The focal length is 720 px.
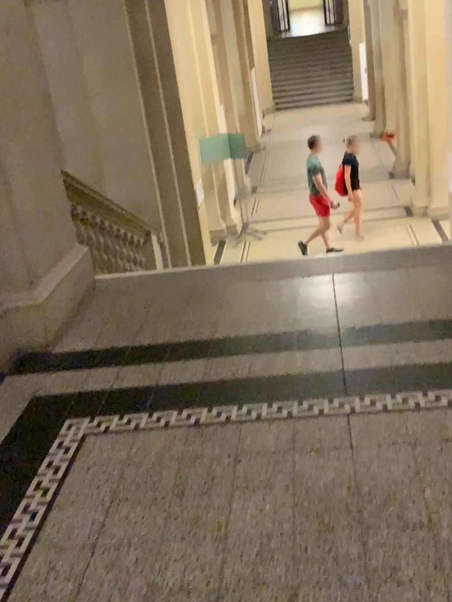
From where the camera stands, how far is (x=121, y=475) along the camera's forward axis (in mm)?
2555

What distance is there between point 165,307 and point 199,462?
57.0 inches

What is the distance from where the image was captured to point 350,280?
385 cm

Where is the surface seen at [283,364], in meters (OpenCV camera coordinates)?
(0.25, 0.28, 3.17)

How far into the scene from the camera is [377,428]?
257cm

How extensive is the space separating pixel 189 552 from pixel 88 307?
2078mm

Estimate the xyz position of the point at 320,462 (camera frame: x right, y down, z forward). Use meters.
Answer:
(0.32, 0.54, 2.45)

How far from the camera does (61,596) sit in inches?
81.4

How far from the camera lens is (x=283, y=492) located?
2.34 metres

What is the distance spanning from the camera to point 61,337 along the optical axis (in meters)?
3.72

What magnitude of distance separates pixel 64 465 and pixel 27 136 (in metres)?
1.68

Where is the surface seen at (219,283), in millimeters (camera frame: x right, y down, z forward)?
(-35, -96, 4068)

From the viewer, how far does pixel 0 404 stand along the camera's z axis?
3.13m

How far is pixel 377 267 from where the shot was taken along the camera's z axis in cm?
397

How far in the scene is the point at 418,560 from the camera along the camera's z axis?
2.00 m

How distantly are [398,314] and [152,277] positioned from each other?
5.13ft
